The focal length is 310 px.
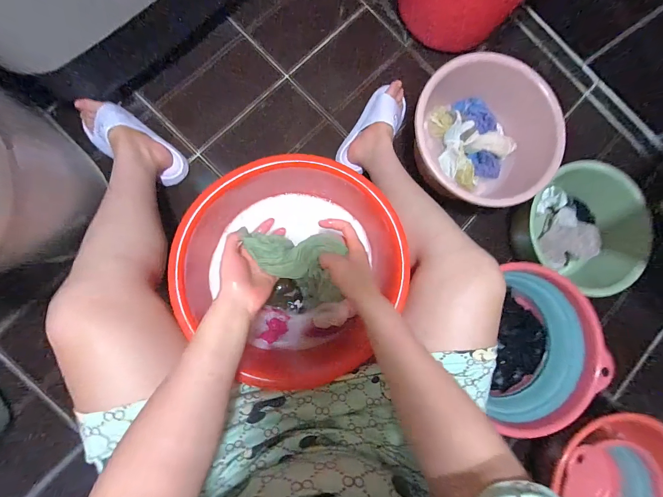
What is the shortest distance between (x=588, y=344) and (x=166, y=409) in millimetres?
838

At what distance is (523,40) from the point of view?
93.2 cm

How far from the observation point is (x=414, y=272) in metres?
0.520

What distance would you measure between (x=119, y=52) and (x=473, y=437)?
0.927 metres

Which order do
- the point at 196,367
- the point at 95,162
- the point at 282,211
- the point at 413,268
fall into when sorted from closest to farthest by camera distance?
the point at 196,367, the point at 413,268, the point at 282,211, the point at 95,162

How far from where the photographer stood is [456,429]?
0.326 meters

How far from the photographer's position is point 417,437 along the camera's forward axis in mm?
344

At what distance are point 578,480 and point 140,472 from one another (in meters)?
1.020

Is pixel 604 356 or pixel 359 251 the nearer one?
pixel 359 251

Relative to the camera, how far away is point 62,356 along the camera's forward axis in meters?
0.394

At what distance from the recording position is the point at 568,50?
90.6 centimetres

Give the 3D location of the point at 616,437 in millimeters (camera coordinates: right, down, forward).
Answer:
(686, 457, 735)

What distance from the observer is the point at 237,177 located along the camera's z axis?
464 mm

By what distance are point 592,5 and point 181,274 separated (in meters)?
1.227

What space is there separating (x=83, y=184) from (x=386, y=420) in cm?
83.2

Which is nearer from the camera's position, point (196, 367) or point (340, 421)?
point (196, 367)

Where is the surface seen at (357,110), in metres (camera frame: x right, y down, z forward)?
(0.073, -0.386, 0.854)

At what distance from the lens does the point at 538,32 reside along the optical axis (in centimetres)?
90.9

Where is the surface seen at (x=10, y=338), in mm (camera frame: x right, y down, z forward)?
(-748, 210, 713)

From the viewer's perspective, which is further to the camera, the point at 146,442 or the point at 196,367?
the point at 196,367

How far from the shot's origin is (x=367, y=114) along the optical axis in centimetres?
75.7

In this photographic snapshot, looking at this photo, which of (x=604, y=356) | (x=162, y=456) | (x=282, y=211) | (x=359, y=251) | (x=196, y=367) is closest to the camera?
(x=162, y=456)

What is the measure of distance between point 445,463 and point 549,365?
57.3 centimetres
